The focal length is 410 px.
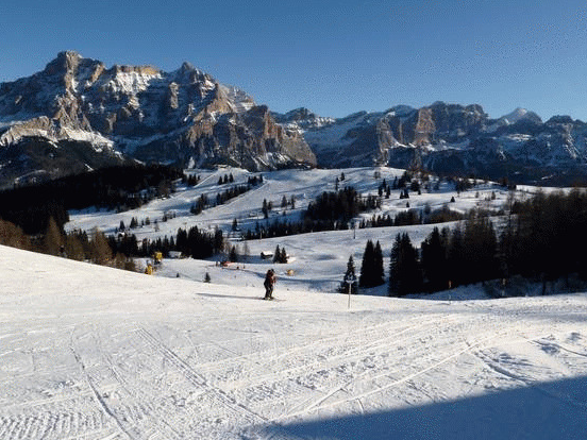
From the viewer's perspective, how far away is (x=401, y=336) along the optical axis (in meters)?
12.5

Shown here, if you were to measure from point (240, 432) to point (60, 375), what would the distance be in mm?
4952

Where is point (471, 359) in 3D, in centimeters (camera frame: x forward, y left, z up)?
(995, -434, -342)

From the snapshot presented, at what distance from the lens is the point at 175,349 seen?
11.0 meters

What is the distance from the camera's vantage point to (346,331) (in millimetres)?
13250

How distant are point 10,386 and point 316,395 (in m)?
6.24

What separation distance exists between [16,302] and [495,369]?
19.3 m

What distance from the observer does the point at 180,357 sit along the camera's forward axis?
33.5 feet

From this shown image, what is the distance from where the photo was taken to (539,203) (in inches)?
2485

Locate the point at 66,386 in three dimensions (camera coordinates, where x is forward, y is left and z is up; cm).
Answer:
(822, 466, -342)

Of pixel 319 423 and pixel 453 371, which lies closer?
pixel 319 423

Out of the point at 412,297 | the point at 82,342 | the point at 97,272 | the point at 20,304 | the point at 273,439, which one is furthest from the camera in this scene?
the point at 412,297

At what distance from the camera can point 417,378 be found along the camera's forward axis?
863 centimetres

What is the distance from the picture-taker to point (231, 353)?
10581 millimetres

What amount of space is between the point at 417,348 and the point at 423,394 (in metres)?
3.41

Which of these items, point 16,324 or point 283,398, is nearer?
point 283,398

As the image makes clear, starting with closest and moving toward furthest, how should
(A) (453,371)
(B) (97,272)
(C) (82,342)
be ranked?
1. (A) (453,371)
2. (C) (82,342)
3. (B) (97,272)

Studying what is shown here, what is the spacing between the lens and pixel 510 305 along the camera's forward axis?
71.0ft

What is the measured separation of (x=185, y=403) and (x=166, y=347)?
158 inches

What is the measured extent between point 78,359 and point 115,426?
4319 mm

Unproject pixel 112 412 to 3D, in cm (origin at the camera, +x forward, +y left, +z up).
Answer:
(702, 317, -338)

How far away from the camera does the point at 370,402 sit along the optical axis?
7.46 m

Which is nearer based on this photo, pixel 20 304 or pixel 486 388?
pixel 486 388
